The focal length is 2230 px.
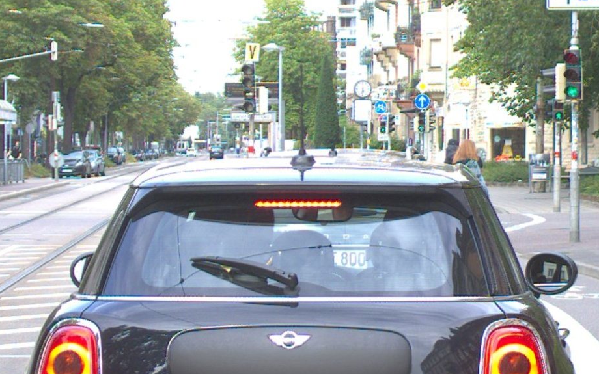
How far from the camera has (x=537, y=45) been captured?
66.8m

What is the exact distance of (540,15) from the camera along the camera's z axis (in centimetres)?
5827

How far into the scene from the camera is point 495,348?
621cm

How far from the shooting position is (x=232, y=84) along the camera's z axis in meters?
64.1

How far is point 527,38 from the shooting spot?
67.4 metres

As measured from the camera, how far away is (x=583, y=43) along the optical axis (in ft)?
201
